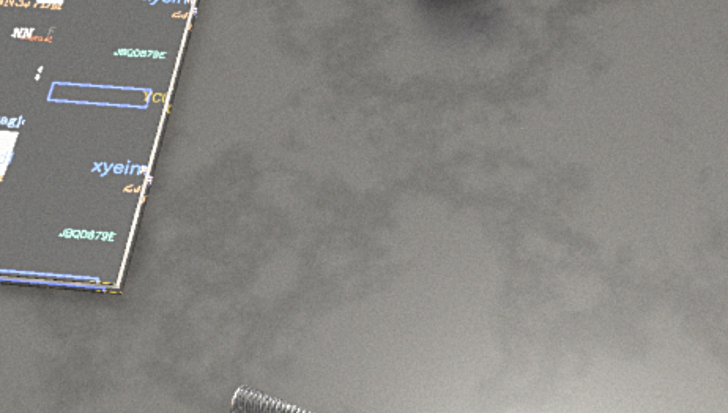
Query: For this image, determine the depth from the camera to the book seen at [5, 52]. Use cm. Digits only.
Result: 52.0
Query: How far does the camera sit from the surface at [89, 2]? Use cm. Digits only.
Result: 53.0
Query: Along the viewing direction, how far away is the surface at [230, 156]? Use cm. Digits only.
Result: 49.5
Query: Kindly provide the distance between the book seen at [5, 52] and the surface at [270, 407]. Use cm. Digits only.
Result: 21.0
